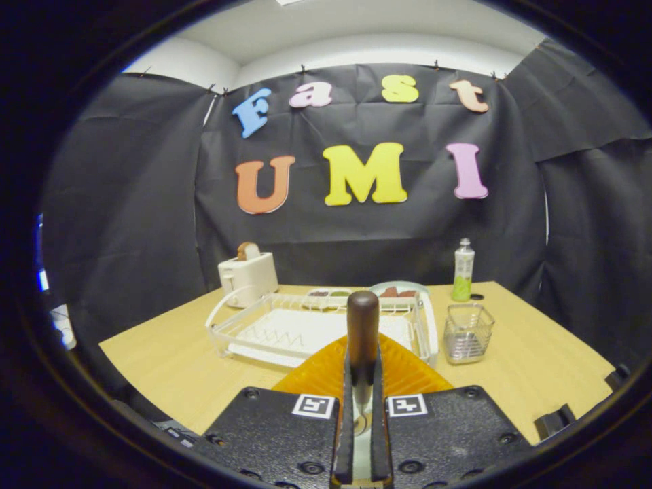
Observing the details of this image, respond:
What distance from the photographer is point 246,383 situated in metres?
0.277

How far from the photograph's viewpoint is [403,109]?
832 mm

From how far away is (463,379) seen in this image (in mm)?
231

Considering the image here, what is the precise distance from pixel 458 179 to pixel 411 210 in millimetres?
277

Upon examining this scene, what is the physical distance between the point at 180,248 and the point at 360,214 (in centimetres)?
90.4

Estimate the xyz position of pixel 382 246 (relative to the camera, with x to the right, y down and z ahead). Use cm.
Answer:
(23.1, 0.8, 88.8)

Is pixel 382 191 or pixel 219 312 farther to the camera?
pixel 382 191

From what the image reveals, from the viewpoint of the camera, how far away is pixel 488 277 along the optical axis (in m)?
0.765

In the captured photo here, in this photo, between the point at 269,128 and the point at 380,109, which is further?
the point at 269,128

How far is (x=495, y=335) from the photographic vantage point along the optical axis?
328mm

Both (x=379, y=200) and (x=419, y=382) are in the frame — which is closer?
(x=419, y=382)

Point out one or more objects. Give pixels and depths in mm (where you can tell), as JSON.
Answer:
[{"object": "wooden table", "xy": [534, 359]}, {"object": "white wire dish rack", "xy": [250, 332]}, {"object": "orange ribbed plate", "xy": [407, 373], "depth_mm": 82}, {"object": "green bottle", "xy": [463, 272], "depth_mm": 555}, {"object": "white toaster", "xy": [248, 276], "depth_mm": 614}, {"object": "wire mesh basket", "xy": [467, 332]}]

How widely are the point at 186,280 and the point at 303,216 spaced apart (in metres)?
0.709

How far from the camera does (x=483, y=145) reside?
723 millimetres

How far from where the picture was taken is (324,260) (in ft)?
3.088

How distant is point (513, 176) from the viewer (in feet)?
2.298

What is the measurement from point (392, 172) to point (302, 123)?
529 millimetres

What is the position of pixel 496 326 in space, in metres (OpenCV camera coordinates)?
(0.395, 0.227, 0.365)
